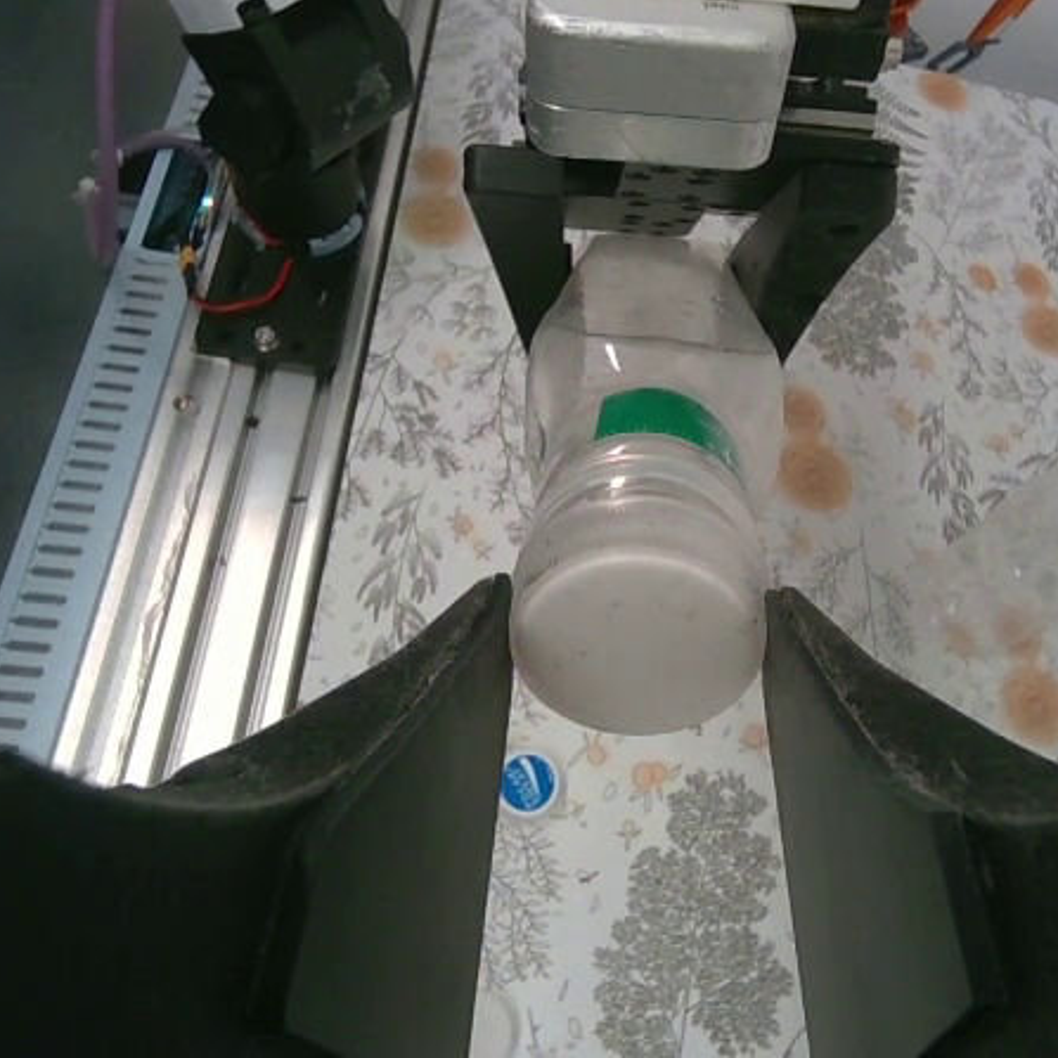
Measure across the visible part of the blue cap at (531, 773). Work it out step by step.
Actual size: about 2.7 cm
Endpoints: (531, 751), (531, 815)
Size in the image = 815 - 751 = 64 px
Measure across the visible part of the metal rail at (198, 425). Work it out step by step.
Actual size: about 13.5 cm
Endpoints: (74, 384), (339, 473)
Size in the image = sqrt((339 - 74)^2 + (473 - 384)^2) = 280 px
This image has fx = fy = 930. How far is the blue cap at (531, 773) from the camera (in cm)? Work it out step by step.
Distance from the camera = focal length * actual size / size in the image = 930 * 2.7 / 64 = 39.2 cm
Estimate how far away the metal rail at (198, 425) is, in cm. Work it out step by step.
Distance from the camera = focal length * actual size / size in the image = 930 * 13.5 / 280 = 44.8 cm
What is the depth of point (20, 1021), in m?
0.038
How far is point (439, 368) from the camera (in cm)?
50.6
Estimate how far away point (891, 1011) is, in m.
0.074
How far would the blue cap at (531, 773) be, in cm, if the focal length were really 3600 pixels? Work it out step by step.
Distance from the camera = focal length * actual size / size in the image = 3600 * 2.7 / 64 = 151.9 cm
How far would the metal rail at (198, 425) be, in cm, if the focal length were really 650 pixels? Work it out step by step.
Distance from the camera = focal length * actual size / size in the image = 650 * 13.5 / 280 = 31.3 cm
